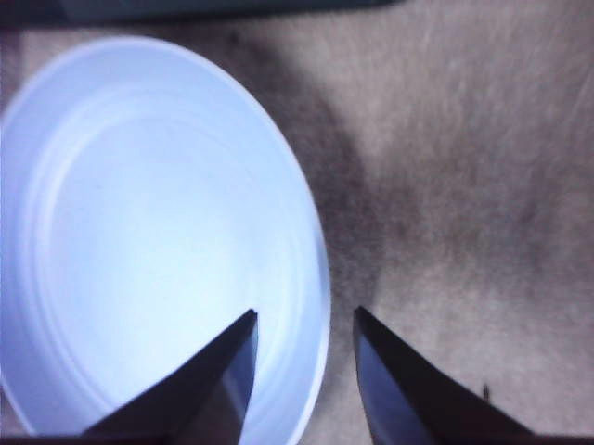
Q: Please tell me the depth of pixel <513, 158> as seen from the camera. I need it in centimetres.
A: Roughly 13.8 centimetres from the viewpoint.
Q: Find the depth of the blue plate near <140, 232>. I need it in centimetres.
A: Maybe 20.2 centimetres.
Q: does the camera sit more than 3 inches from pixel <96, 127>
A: Yes
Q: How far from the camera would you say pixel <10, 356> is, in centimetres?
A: Roughly 21.2 centimetres.
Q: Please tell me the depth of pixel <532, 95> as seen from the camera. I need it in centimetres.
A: I'd estimate 13.5 centimetres.
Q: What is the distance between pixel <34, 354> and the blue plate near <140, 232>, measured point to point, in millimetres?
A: Roughly 87 millimetres in a straight line.
